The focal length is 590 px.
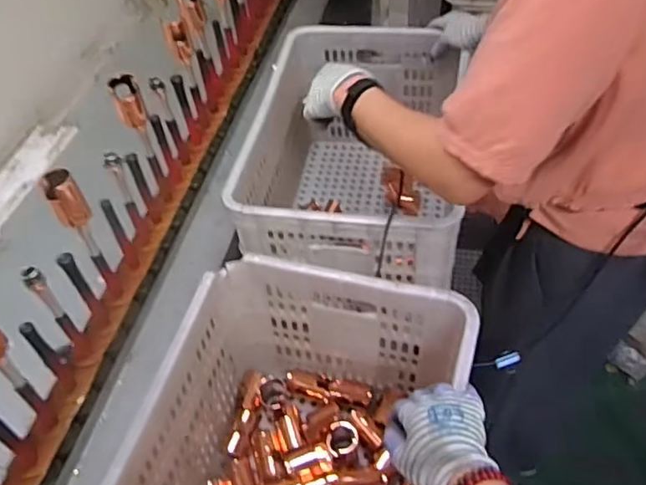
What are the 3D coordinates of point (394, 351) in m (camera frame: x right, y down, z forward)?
(0.106, 0.163, 0.876)

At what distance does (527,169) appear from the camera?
24.53 inches

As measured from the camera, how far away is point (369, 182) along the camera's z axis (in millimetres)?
1346

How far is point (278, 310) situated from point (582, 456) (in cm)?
110.0

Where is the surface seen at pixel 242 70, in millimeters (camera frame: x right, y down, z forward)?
(-179, -383, 1336)

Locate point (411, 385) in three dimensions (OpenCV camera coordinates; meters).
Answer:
(0.141, 0.228, 0.936)

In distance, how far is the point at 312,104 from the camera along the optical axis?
0.902m

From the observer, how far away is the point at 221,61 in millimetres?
1241

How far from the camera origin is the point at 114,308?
2.876 feet

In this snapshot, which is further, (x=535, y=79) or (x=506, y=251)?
(x=506, y=251)

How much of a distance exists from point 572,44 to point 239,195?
0.546m

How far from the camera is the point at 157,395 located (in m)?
0.678

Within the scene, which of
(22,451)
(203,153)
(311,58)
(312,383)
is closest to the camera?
(22,451)

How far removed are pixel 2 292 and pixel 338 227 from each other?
59.5 cm

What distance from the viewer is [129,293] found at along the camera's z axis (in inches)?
35.75

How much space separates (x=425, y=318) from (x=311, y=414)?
0.272m

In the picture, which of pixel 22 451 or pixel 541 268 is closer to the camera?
pixel 22 451

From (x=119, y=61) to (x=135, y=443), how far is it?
1.131m

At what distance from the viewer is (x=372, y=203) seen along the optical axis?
51.45 inches

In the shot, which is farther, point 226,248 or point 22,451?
point 226,248

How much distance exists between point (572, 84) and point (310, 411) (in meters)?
0.633

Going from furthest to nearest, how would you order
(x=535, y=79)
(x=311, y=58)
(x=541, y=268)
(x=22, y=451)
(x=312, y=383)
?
(x=311, y=58), (x=312, y=383), (x=541, y=268), (x=22, y=451), (x=535, y=79)

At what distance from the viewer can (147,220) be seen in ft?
3.259
